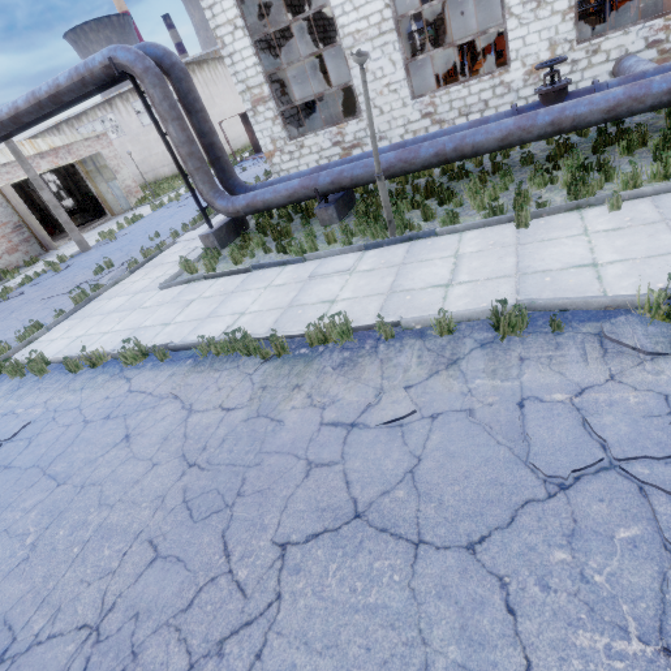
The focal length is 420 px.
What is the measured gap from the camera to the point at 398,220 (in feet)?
28.5

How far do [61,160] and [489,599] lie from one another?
33.8m

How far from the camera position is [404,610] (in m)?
2.85

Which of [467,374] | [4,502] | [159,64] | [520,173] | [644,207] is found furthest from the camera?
[159,64]

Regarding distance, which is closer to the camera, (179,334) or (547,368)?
(547,368)

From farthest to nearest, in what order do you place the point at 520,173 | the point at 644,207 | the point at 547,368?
the point at 520,173 → the point at 644,207 → the point at 547,368

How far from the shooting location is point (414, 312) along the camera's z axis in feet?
19.8

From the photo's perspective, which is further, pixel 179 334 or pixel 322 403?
pixel 179 334

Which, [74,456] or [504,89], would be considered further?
[504,89]

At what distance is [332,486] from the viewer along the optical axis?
3962 millimetres

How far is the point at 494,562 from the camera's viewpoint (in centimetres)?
287

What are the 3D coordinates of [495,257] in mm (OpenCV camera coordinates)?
(2568, -1241, 6478)

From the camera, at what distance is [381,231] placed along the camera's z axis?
9180 millimetres

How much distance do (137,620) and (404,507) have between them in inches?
94.8

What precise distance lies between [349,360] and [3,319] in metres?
14.9

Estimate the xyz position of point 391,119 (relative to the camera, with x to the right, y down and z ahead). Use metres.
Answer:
(1.82, -6.84, 13.16)

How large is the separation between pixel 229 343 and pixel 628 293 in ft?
19.2

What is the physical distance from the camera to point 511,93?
1162 centimetres

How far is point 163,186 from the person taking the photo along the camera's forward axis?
1299 inches

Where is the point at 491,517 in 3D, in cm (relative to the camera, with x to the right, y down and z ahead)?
(122, 141, 314)

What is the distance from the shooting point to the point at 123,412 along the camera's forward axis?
6.64 metres

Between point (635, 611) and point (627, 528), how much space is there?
1.76 ft

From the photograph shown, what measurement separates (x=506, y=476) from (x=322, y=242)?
776 cm
